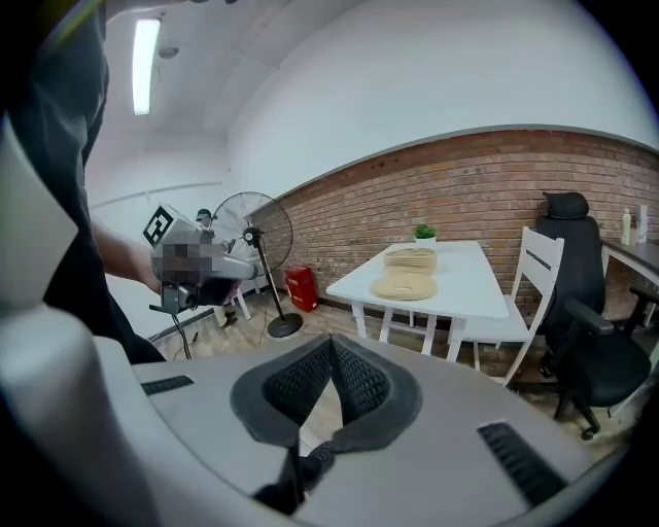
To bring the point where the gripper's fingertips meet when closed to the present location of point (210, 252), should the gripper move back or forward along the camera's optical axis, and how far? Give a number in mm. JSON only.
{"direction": "forward", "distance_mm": 72}

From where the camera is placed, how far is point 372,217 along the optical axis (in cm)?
124.4

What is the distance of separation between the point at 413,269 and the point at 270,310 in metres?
2.092

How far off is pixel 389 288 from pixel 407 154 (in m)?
0.999

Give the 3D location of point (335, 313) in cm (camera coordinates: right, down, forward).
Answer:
(5.3, 61.2, 177.6)

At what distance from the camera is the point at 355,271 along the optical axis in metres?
0.781

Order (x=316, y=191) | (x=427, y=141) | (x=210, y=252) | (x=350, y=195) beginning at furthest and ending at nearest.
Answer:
(x=316, y=191) > (x=350, y=195) > (x=427, y=141) > (x=210, y=252)

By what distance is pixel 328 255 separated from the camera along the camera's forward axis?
168.9cm

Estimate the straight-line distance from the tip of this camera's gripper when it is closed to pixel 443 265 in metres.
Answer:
0.706

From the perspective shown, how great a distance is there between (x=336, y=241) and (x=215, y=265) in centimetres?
141.6

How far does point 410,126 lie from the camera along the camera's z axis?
72.5cm

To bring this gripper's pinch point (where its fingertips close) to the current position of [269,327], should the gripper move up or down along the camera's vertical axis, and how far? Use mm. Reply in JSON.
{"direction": "down", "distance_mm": 708}

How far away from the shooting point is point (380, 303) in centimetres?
47.7

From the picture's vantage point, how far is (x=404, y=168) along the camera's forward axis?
0.958m

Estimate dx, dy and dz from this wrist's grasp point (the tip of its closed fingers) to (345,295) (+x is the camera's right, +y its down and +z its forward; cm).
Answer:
(6.2, 7.6, 46.5)

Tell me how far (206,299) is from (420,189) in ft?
4.069

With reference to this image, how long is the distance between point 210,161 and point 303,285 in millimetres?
2828

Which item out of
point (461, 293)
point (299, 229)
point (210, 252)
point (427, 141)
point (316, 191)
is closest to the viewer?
point (210, 252)

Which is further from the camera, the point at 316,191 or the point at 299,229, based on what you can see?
the point at 299,229

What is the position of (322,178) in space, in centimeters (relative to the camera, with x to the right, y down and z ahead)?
(-7.7, -81.5, 142.0)

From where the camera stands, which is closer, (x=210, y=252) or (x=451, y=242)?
(x=210, y=252)

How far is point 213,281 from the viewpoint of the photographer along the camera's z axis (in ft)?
0.682

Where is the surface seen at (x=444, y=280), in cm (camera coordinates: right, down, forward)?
(40.6, 6.8, 48.3)

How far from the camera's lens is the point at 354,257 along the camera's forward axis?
1481mm

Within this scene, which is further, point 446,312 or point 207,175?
point 207,175

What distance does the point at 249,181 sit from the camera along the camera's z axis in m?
2.065

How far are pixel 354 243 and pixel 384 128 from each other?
958 millimetres
